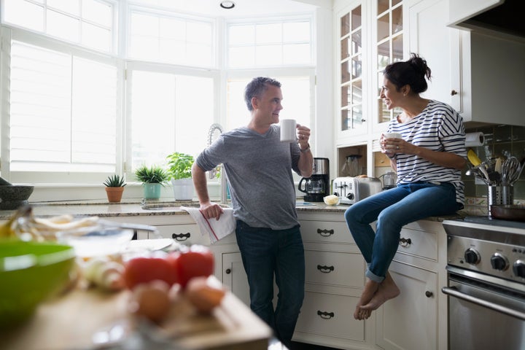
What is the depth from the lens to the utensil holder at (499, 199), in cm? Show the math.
Edges: (491, 185), (491, 215)
Actual size across the view: about 14.9 cm
Apparent size = 215 - 185 = 30 px
Focal length: about 360 px
Depth = focal length * actual size / apparent size = 360 * 14.9 / 30 = 178.8 cm
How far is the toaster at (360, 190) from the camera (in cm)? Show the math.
Edges: (331, 190), (382, 190)
Actual size across the view: about 33.2 cm
Apparent size = 382 - 331 = 51 px
Depth = focal length * actual size / apparent size = 360 * 33.2 / 51 = 234.4 cm
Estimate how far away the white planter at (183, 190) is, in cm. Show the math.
Edges: (182, 178), (182, 200)
Actual size across the view: about 16.1 cm
Apparent size = 200 - 178 = 22 px
Depth = focal length * actual size / apparent size = 360 * 16.1 / 22 = 263.5 cm
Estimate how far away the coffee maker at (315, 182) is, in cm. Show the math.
Edges: (315, 157), (315, 202)
Actual size across the view: about 33.4 cm
Apparent size = 202 - 157 = 45 px
Depth = focal length * actual size / apparent size = 360 * 33.4 / 45 = 267.2 cm
